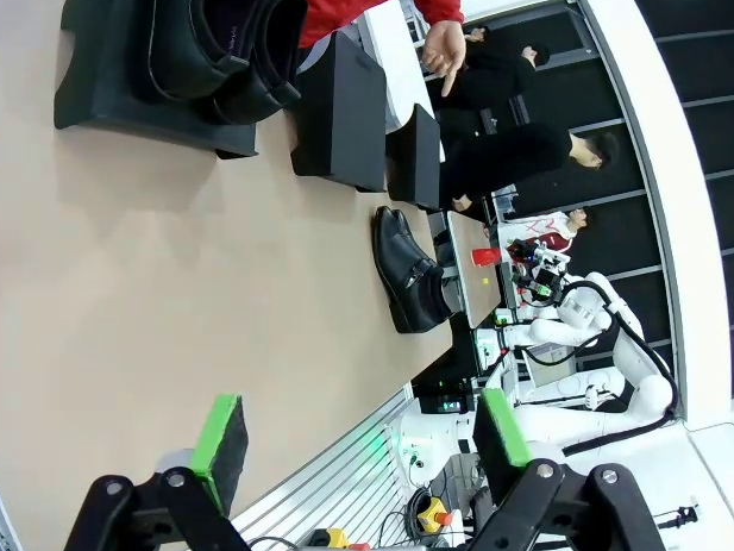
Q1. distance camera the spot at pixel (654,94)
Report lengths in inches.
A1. 149.5 in

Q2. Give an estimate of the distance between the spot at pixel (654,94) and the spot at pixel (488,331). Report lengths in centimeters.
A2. 387.2 cm

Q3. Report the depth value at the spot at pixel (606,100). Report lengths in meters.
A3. 4.223 m

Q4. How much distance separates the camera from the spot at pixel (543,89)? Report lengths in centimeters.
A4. 452.2 cm

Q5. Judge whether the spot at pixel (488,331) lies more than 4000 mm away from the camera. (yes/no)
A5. no

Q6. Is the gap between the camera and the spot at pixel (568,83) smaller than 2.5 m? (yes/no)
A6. no

